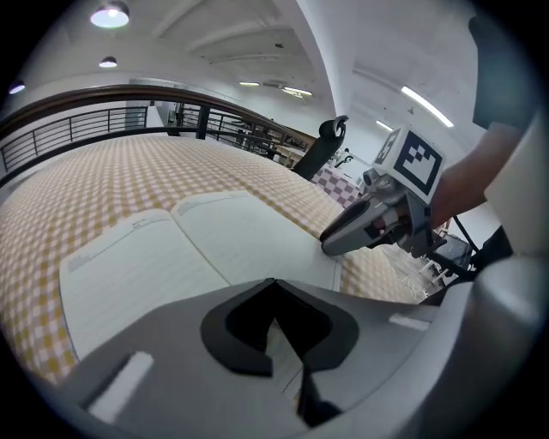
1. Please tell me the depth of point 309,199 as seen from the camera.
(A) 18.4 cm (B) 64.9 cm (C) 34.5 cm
(C)
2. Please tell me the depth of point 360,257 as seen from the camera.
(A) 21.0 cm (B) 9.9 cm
(A)
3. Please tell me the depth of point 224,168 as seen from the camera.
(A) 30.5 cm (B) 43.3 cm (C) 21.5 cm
(A)
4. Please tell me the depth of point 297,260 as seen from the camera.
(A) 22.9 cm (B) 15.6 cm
(B)
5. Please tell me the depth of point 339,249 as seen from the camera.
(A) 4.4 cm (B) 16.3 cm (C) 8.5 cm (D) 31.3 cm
(B)
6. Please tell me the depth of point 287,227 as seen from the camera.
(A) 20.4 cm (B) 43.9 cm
(A)
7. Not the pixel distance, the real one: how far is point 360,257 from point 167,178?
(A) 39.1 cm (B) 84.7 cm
(A)
